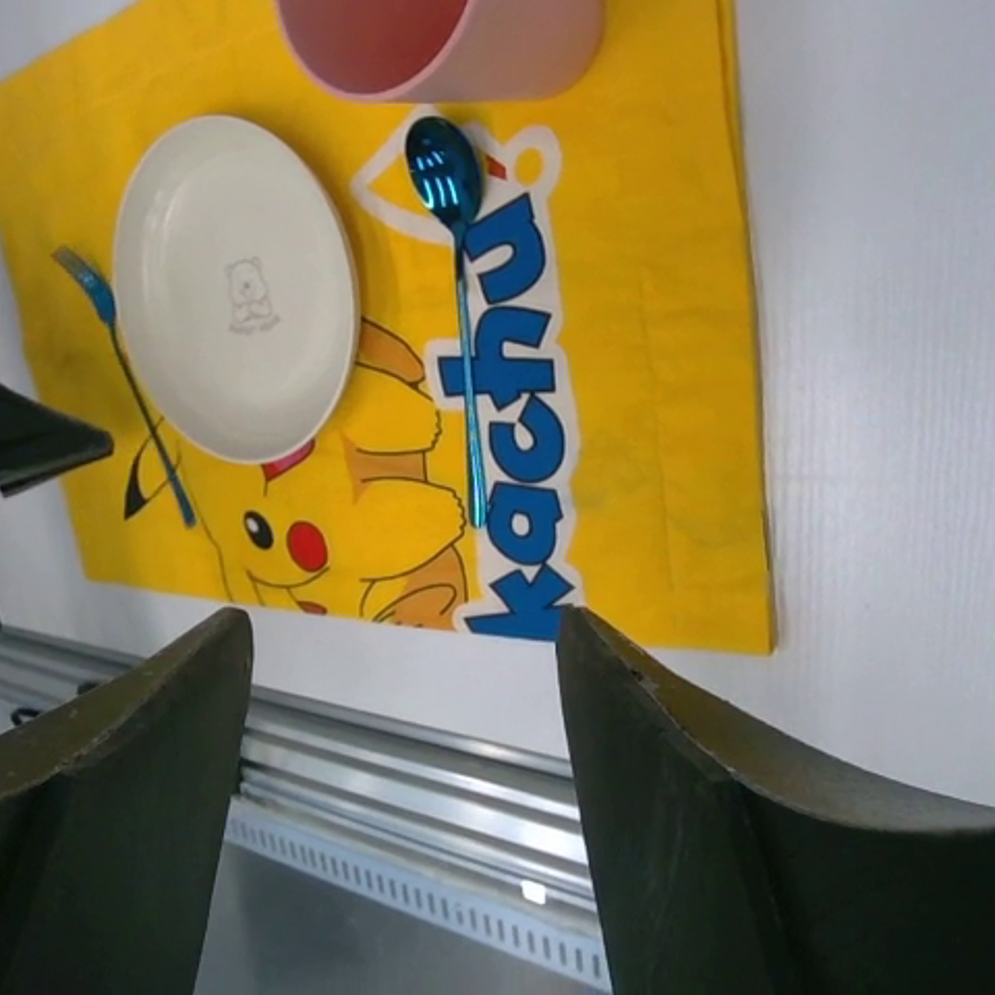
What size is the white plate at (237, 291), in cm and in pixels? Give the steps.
True size ≈ 19.7 cm
Edge pixels: (236, 119), (236, 461)
Size in pixels = 461 - 119 = 342 px
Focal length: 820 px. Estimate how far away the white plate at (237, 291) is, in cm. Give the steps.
Depth = focal length * true size / size in pixels = 820 * 19.7 / 342 = 47.2 cm
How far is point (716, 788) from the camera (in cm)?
7.2
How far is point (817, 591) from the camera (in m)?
0.36
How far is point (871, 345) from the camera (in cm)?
32.4
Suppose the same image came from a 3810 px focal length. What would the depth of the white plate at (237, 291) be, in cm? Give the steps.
Depth = focal length * true size / size in pixels = 3810 * 19.7 / 342 = 219.5 cm
